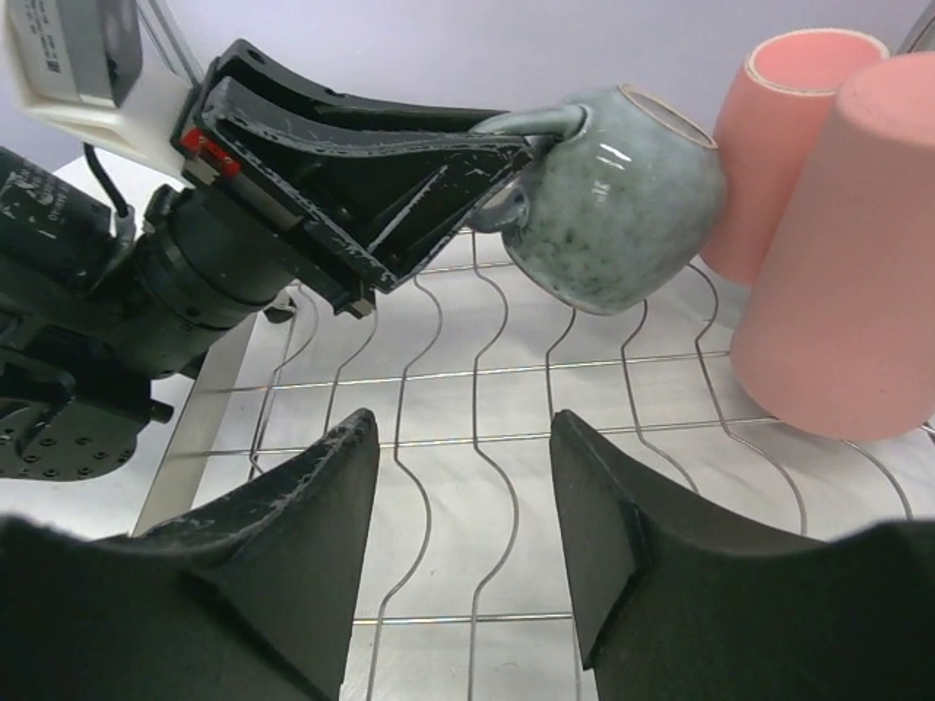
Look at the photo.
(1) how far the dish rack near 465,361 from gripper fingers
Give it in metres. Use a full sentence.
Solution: Right now, the dish rack is 0.217m from the gripper tips.
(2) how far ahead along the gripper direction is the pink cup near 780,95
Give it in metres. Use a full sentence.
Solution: Measured along the approach axis, the fingertips are short of the pink cup near 780,95 by 0.155m.
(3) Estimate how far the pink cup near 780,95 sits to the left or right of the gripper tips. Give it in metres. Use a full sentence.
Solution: To line the gripper up with the pink cup near 780,95, it needs to move 0.133m right.
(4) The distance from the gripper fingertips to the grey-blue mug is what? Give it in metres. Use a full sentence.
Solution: The gap from the gripper tips to the grey-blue mug is around 0.134m.
